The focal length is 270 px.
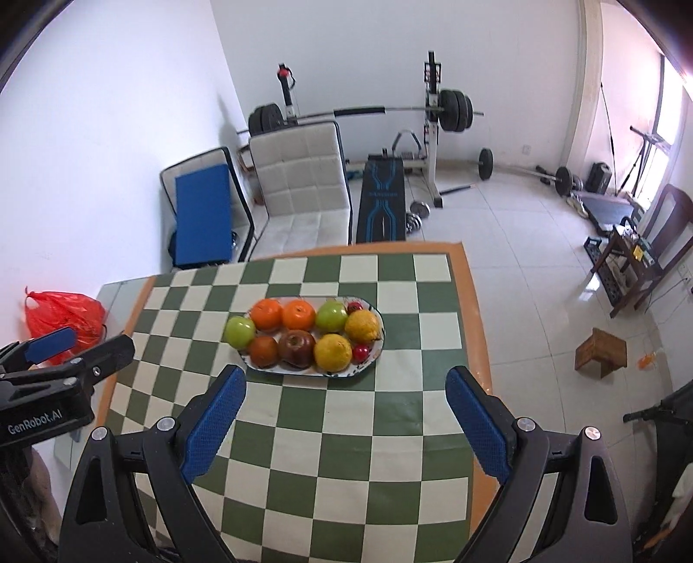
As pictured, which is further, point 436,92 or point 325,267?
point 436,92

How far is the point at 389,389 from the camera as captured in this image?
0.419 meters

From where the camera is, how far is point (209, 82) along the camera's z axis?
1.224 metres

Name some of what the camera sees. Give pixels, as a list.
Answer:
- small wooden stool (601, 352)

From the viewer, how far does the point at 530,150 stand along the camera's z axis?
177.6 centimetres

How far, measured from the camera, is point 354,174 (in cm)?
209.7

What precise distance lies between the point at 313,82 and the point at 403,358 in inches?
79.54

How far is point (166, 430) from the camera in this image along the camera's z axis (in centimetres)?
6.5

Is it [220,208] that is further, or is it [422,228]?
[422,228]

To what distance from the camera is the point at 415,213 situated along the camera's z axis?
62.40 inches

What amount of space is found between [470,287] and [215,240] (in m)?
1.013

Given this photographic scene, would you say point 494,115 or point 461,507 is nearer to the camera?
point 461,507

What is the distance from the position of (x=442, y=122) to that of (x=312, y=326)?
5.663 feet

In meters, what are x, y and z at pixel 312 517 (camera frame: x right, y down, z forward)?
(-0.051, 0.347, 0.305)

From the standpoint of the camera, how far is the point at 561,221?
1590 millimetres

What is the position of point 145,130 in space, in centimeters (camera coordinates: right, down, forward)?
(-95.7, -78.8, 83.1)

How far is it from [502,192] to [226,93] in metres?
2.345

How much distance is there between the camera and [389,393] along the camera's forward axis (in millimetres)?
415
